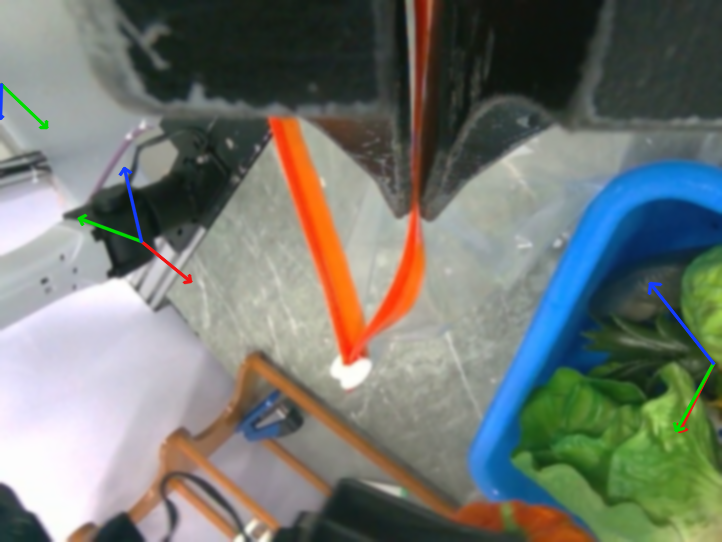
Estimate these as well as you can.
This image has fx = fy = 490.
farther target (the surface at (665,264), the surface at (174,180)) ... surface at (174,180)
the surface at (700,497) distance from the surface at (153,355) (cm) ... 77.0
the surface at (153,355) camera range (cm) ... 82.7
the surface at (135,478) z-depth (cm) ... 72.6
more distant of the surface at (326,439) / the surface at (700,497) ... surface at (326,439)
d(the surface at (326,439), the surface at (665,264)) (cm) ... 54.6
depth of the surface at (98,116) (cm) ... 68.4
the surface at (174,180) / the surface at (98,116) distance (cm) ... 16.8
